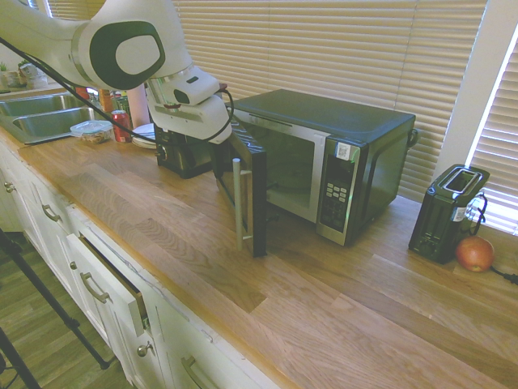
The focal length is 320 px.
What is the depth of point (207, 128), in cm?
55.3
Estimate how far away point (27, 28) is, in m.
0.436
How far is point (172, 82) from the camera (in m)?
0.520
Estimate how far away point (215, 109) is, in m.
0.531
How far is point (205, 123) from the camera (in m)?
0.547
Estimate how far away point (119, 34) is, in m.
0.416
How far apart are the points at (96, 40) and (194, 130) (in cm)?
21.1
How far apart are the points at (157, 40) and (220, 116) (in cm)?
14.5
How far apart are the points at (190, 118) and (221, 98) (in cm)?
7.0
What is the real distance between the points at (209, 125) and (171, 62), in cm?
11.2
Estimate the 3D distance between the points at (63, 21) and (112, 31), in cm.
12.0
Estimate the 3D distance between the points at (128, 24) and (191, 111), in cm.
16.1
